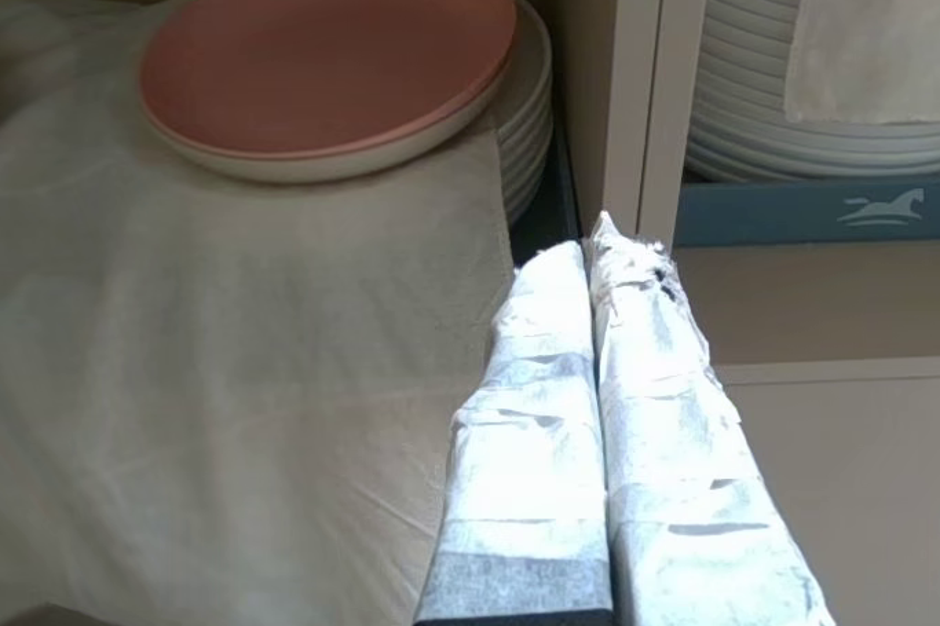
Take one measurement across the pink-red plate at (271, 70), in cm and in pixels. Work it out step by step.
Physical size ≈ 18.0 cm
Edge pixels: (140, 94), (514, 28)
Size in the image = √((514 - 140)² + (94 - 28)²) = 380 px
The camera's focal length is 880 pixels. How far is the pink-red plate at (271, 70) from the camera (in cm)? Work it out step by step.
Distance from the camera = focal length · physical size / size in the image = 880 · 18.0 / 380 = 41.7 cm
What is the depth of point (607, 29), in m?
0.302
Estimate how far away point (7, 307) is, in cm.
38.8
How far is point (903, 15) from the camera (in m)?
0.385
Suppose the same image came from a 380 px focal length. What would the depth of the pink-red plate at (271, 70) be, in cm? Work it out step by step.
Distance from the camera = focal length · physical size / size in the image = 380 · 18.0 / 380 = 18.0 cm
